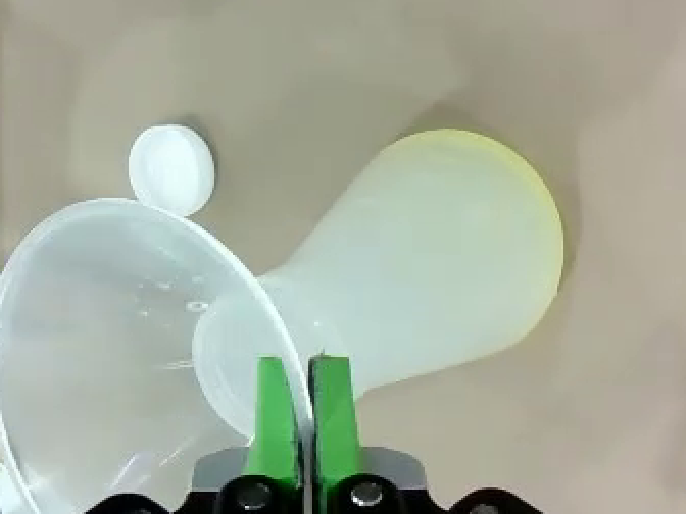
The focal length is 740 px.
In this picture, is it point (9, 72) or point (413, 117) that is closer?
point (413, 117)

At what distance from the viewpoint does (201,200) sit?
1.322ft

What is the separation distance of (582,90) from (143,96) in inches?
9.70

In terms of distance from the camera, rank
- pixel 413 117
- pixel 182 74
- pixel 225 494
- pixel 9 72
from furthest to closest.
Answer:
pixel 9 72
pixel 182 74
pixel 413 117
pixel 225 494

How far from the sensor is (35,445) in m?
0.17

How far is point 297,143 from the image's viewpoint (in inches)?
14.73

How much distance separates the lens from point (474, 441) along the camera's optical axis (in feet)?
1.21

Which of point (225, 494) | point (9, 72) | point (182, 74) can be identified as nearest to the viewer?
point (225, 494)

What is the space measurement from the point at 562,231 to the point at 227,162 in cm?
18.1

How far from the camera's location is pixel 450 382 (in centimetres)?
36.6

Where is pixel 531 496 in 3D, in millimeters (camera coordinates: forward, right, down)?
(359, 97, 123)

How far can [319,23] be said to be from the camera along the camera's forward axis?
35.1cm

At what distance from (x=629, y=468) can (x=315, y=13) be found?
270 mm

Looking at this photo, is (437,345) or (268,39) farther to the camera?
(268,39)

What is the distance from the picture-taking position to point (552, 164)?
1.044ft

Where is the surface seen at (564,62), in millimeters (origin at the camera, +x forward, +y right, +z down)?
(303, 97, -82)

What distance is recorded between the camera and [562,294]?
32.9 cm

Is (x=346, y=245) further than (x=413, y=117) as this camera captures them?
No

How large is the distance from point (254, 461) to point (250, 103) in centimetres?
29.0

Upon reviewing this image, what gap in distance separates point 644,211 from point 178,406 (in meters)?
0.21

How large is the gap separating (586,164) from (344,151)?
11.9cm

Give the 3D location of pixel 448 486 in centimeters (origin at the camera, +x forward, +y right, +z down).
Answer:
(38.1, 5.7, 12.2)

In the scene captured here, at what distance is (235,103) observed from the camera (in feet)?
1.26
